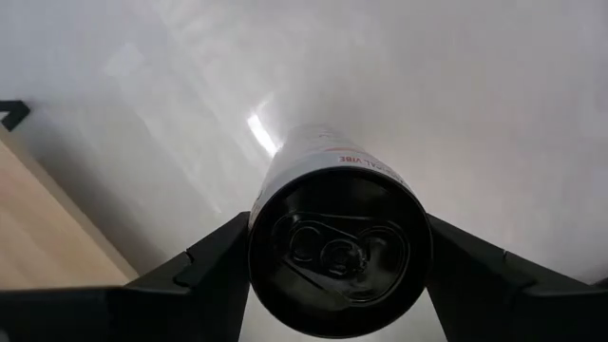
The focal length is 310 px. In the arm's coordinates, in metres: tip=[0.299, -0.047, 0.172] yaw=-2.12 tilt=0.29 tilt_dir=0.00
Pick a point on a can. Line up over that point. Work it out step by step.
Can: at (340, 251)
Spot straight below the gripper: (335, 227)
Error right in the picture ≈ 0.003 m
Error up in the picture ≈ 0.001 m
Picture right, in the arm's axes = (cos(yaw), sin(yaw)) = (cos(-2.12), sin(-2.12)) = (-0.522, -0.853)
Picture up, in the arm's axes = (-sin(yaw), cos(yaw)) = (0.853, -0.522)
Move = error right × picture right + error up × picture up = 0.003 × (-0.522, -0.853) + 0.001 × (0.853, -0.522) = (-0.001, -0.003) m
New position = tip + move = (0.299, -0.047) + (-0.001, -0.003) = (0.298, -0.050) m
Length of the move = √((-0.001)² + (-0.003)²) = 0.003 m
Lined up to begin with (within 0.02 m)? 0.003 < 0.02, so yes
